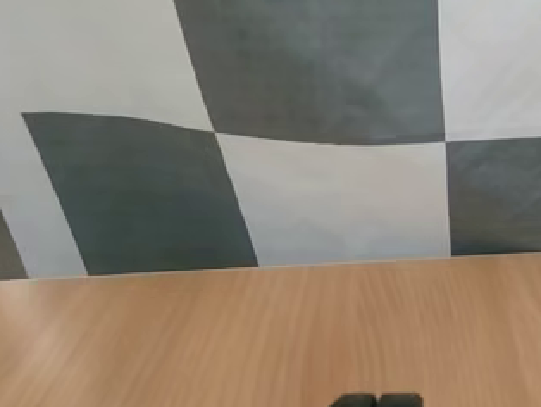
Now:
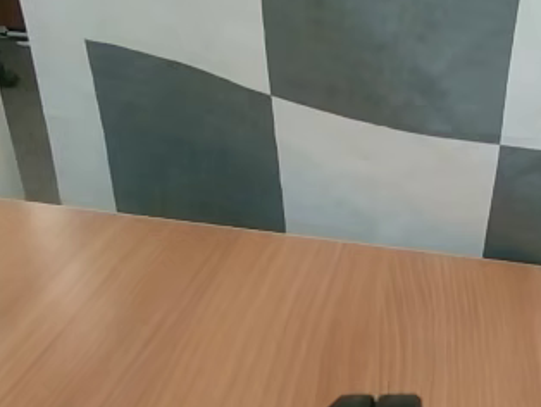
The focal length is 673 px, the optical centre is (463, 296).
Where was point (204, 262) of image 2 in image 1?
[174, 310]
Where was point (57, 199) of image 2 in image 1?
[24, 273]
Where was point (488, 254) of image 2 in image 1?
[455, 251]
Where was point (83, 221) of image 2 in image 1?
[50, 291]
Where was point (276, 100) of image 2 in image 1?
[221, 136]
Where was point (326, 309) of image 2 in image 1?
[301, 334]
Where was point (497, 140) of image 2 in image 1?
[441, 138]
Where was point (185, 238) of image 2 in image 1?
[153, 289]
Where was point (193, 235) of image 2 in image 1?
[161, 284]
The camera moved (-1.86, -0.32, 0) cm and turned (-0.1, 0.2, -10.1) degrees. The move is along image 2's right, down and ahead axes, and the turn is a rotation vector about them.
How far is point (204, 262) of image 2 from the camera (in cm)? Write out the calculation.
Match in image 1: (174, 310)
Lens distortion: small
Without the rotation = (174, 310) rotated by (0.1, -0.2, 10.1) degrees = (173, 258)
Parallax in x = 173 - 204 = -31 px
Pixels from centre = 173 - 463 = -290 px
Depth = (focal length * move right - pixels from centre * move ahead) / parallax = (673 * (-1.86) - (-290) * 0) / (-31) = (-1251.78 - 0) / (-31) = -1251.78 / (-31) = 40.4 cm
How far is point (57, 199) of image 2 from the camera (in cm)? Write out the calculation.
Match in image 1: (24, 273)
Lens distortion: too large to triangulate
Depth by eye: about 47.9 cm
